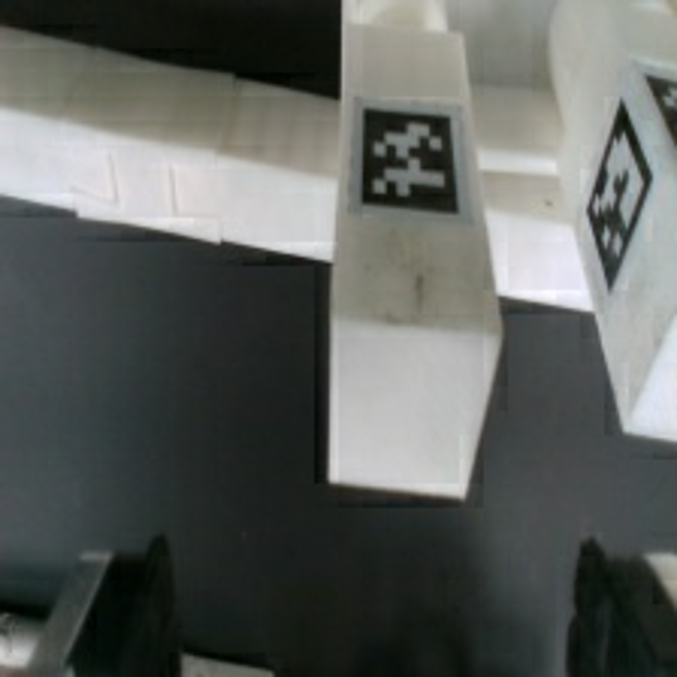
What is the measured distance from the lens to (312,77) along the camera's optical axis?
0.174 meters

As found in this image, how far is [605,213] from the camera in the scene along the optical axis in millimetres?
114

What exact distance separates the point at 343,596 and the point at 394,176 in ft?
0.780

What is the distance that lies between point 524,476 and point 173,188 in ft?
0.629

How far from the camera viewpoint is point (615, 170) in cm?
11.2

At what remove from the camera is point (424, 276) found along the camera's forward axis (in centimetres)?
8.4

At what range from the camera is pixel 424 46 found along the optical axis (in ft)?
0.380

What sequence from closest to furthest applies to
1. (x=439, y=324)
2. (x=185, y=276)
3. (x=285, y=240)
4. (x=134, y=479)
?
(x=439, y=324)
(x=285, y=240)
(x=185, y=276)
(x=134, y=479)

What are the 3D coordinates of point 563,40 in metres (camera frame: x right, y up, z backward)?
(0.067, 0.050, -0.146)

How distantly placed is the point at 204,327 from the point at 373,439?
0.151 m

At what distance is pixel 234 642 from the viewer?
33.3 cm

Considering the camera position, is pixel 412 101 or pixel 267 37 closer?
pixel 412 101

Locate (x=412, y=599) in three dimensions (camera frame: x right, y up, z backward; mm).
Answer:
(44, -95, -301)

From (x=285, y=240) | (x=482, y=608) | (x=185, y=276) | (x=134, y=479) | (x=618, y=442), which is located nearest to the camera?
(x=285, y=240)

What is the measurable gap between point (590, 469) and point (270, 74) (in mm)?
194

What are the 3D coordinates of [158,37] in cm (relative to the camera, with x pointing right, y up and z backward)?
(-6.6, 6.0, -17.3)

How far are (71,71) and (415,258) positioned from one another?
0.138m

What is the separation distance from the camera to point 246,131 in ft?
0.522

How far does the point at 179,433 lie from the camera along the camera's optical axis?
251 mm

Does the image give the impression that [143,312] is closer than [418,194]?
No

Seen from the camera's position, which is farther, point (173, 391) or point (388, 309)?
point (173, 391)

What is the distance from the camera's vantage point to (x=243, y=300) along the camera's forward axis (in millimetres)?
216

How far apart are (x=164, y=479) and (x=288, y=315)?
0.101 meters
